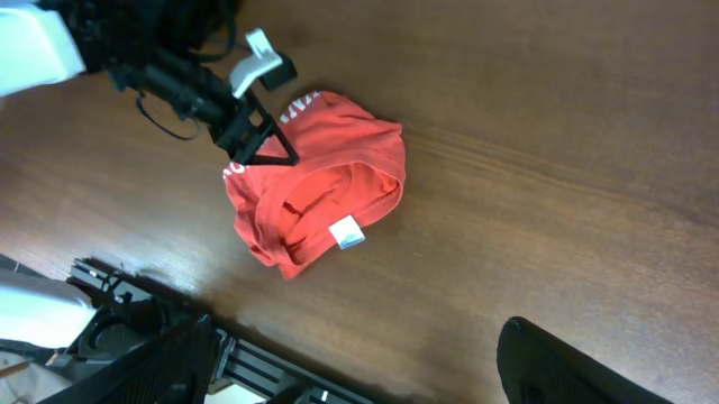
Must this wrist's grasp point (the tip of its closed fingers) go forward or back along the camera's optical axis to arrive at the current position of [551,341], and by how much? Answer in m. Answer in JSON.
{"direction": "back", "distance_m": 0.019}

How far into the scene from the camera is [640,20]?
0.449 meters

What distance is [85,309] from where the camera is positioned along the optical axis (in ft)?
1.306

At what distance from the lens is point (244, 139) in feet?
1.393

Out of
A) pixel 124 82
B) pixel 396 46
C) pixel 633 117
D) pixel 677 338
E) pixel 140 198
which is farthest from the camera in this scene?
pixel 140 198

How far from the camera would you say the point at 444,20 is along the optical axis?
52.1 cm

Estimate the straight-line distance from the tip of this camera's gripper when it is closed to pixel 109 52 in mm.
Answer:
344

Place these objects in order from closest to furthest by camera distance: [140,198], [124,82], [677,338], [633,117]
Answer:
1. [124,82]
2. [677,338]
3. [633,117]
4. [140,198]

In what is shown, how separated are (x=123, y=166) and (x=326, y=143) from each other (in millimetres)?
410

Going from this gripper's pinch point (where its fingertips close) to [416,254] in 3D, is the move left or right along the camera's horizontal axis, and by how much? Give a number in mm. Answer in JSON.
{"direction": "right", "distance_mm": 79}

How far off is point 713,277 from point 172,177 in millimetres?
739

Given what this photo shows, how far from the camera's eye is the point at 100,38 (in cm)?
30.0

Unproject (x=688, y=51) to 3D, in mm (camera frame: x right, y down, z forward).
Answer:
(395, -179, 430)

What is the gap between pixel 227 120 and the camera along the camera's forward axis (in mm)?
425

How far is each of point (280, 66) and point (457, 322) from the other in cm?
37.8

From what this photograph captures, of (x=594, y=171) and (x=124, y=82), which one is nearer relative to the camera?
(x=124, y=82)

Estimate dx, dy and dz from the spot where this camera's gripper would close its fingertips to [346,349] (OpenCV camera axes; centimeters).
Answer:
(-1.3, 16.3, 39.1)

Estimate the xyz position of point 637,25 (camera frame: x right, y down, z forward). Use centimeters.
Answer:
(35.0, -22.0, 45.0)

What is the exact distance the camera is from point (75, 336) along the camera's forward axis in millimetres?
400

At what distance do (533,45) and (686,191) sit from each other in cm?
25.1

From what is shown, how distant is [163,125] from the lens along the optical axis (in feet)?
2.078

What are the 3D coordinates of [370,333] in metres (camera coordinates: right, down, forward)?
(0.018, 0.175, 0.481)

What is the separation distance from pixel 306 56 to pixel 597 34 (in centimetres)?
40.4

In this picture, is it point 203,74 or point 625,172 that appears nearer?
point 203,74

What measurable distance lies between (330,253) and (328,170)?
0.120 m

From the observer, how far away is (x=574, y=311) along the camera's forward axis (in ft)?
1.379

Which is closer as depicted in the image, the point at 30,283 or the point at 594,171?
the point at 30,283
